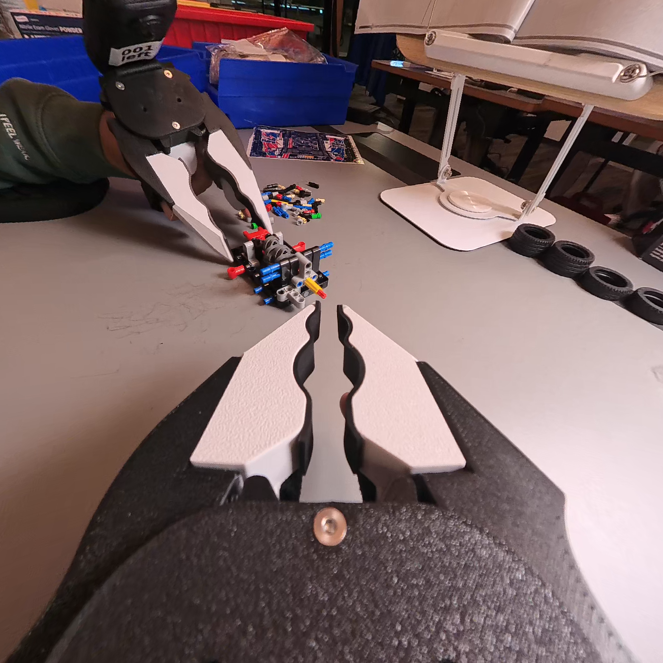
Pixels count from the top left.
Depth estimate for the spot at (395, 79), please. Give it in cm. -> 193.0 centimetres
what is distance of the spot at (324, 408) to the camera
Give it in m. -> 0.185 metres
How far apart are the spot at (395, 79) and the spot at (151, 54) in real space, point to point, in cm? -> 237.1 centimetres
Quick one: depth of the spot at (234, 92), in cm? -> 50.5 centimetres
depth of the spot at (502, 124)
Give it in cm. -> 146.2 centimetres
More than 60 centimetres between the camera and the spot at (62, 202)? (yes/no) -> No
